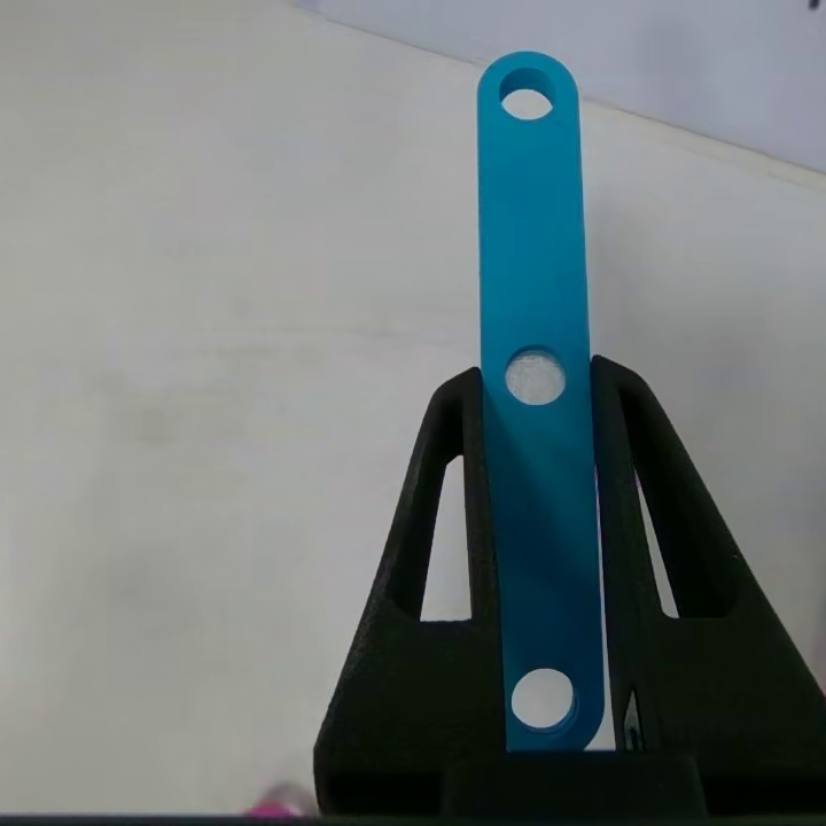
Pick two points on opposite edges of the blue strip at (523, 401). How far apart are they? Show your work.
True span ≈ 1.8 cm
Opposite edges: (483, 404), (590, 398)
Apparent span = √((590 - 483)² + (404 - 398)²) = 107 px
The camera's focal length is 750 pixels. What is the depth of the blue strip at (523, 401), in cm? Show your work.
Depth = focal length × true span / apparent span = 750 × 1.8 / 107 = 12.6 cm
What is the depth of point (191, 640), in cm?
22.1
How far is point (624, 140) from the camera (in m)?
0.249
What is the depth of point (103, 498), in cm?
23.6
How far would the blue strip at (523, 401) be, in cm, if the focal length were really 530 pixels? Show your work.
Depth = focal length × true span / apparent span = 530 × 1.8 / 107 = 8.9 cm
